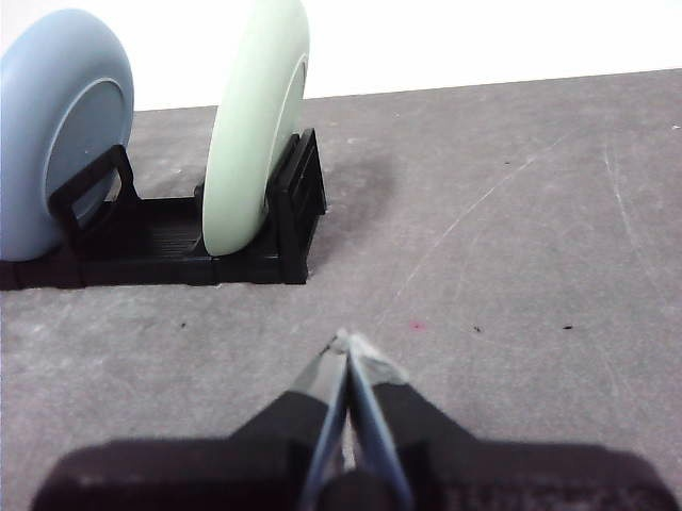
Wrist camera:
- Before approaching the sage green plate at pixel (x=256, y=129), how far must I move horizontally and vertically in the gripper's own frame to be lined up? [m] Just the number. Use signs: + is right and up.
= (-0.052, 0.040)
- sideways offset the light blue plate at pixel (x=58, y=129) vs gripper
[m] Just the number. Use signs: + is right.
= -0.191
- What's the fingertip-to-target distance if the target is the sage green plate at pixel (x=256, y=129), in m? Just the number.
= 0.176
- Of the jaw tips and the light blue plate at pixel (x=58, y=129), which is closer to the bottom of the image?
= the jaw tips
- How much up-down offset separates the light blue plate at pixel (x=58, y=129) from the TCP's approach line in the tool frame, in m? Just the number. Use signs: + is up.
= 0.034
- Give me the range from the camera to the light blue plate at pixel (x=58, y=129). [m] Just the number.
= 0.318
